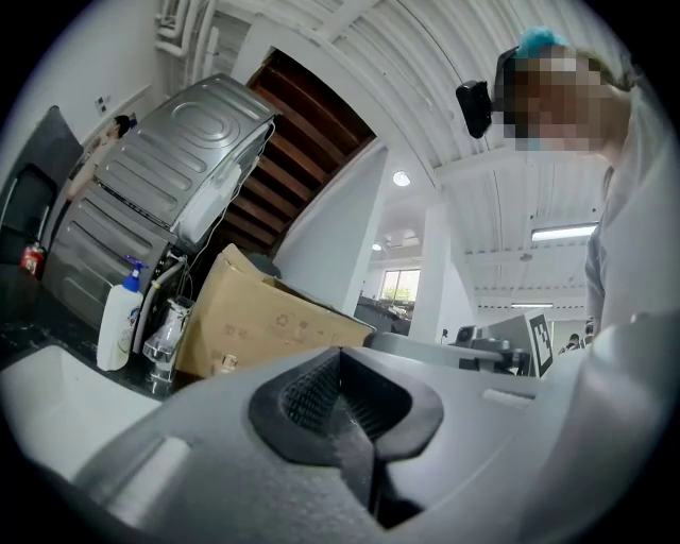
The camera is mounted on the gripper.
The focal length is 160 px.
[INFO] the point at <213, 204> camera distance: 58 cm.
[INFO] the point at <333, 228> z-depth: 138 cm.
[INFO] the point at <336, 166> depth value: 158 cm.
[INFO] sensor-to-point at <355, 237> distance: 107 cm.
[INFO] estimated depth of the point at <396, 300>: 284 cm.
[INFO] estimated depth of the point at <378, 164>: 134 cm.
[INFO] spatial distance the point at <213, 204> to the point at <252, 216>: 143 cm.
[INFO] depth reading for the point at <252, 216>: 184 cm.
